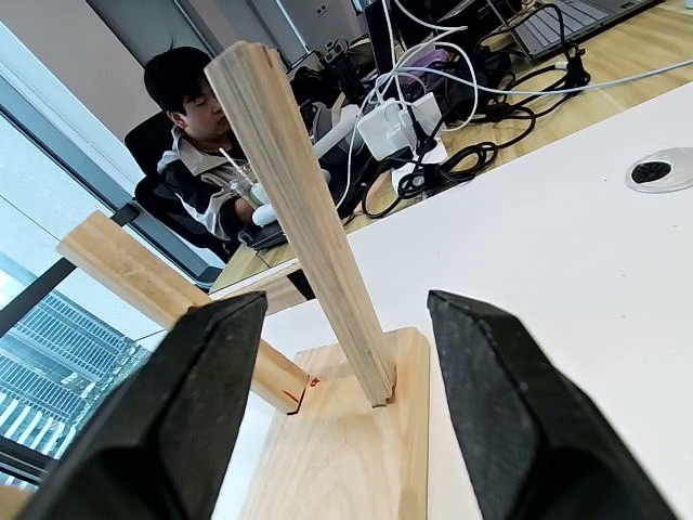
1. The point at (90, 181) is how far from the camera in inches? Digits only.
62.3
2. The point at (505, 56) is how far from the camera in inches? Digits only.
25.6
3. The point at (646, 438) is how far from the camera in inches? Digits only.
6.5
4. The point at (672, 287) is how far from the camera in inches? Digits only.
8.1
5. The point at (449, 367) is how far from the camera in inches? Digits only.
3.4
